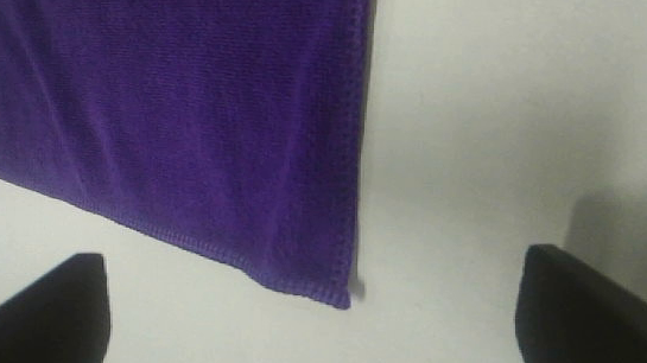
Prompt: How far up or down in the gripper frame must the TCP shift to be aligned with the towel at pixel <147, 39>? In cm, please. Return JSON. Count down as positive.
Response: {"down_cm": -2.9}

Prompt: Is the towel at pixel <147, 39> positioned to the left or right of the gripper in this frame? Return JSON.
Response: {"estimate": "left"}

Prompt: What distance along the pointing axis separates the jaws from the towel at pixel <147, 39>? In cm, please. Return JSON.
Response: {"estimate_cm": 11.0}

